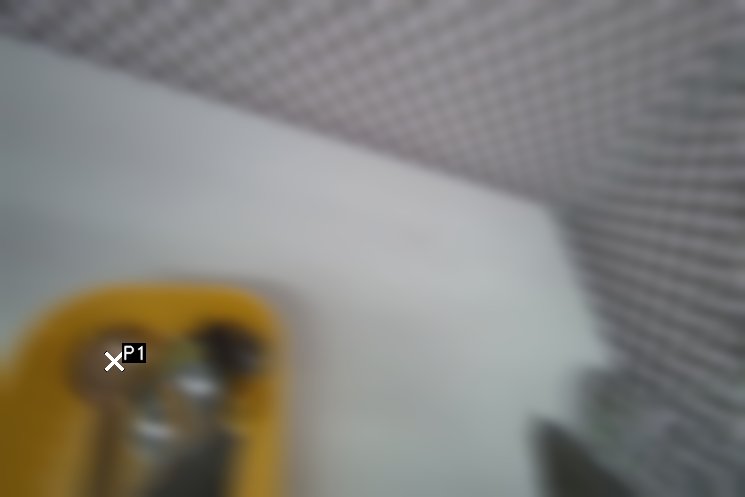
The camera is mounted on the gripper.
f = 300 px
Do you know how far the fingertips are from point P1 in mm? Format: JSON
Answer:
{"value_mm": 258}
